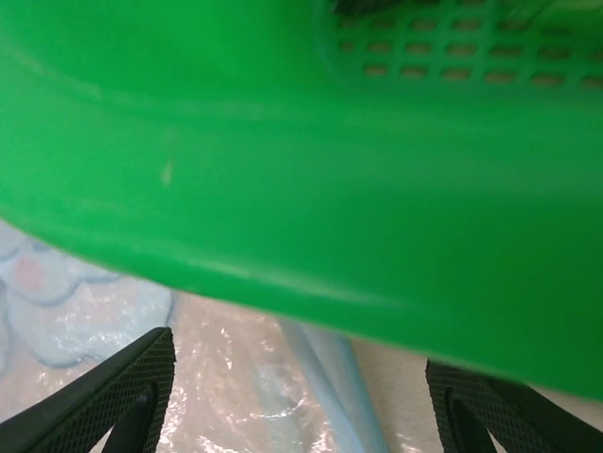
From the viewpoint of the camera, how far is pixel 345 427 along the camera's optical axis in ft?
0.407

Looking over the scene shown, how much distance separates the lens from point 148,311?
14.8cm

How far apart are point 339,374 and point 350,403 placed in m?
0.010

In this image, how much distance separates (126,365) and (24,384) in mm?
144

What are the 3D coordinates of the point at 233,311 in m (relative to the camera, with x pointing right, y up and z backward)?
(-0.024, -0.032, -0.136)

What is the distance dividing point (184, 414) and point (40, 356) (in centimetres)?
7.8

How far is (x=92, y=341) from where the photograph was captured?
0.517ft

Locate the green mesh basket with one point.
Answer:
[301, 160]

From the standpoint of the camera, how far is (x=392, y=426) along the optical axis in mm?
119

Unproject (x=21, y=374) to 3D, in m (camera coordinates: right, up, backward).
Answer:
(-0.130, -0.070, -0.172)

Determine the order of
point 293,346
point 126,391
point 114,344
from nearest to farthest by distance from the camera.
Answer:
point 126,391, point 293,346, point 114,344

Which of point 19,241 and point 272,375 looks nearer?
point 272,375

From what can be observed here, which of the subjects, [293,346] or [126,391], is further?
[293,346]

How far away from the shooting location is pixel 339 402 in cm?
12.4

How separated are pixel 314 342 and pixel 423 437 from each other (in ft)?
0.147

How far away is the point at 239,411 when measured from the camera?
13.6 cm

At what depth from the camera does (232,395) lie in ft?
0.450

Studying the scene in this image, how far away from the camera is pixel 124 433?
0.077 meters
